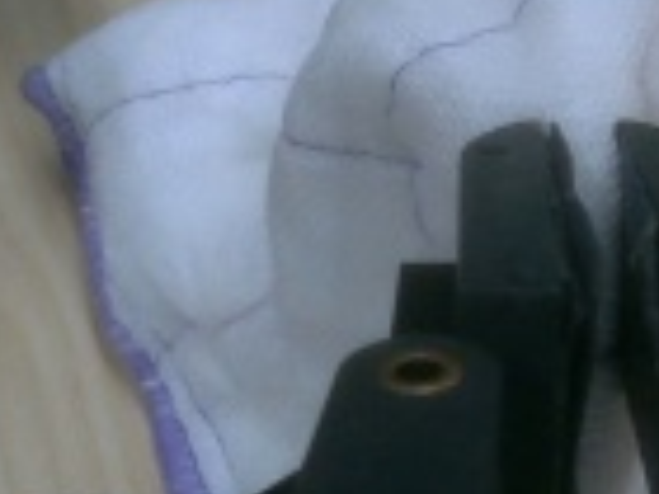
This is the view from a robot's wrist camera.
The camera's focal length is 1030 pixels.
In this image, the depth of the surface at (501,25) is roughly 128 millimeters.
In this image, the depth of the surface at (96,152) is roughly 202 millimeters.
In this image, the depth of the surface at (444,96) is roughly 124 millimeters.
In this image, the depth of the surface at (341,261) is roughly 149 millimeters.
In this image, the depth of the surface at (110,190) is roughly 198 millimeters.
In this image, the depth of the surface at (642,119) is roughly 117 millimeters.
